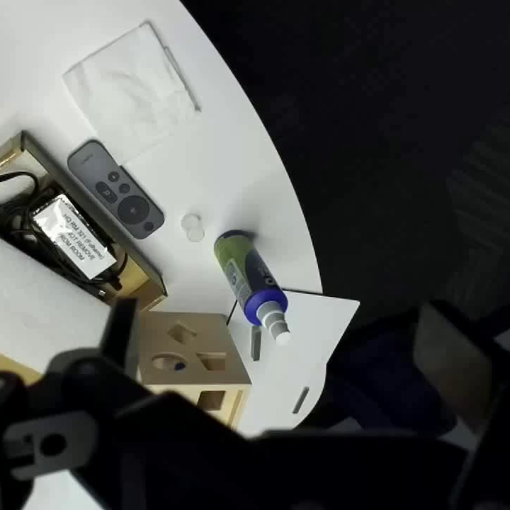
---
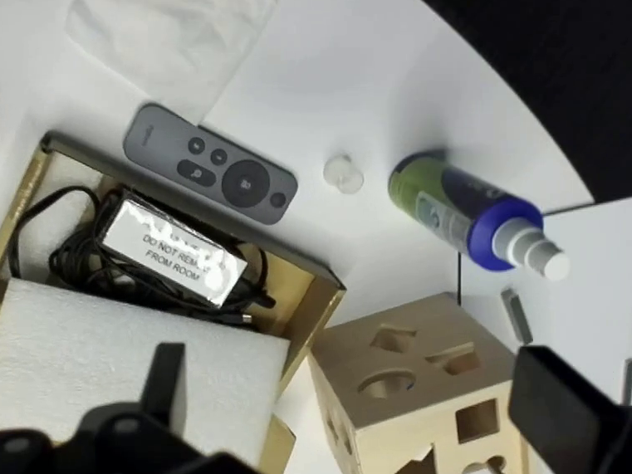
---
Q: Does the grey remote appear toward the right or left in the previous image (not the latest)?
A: left
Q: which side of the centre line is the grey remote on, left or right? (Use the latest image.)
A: left
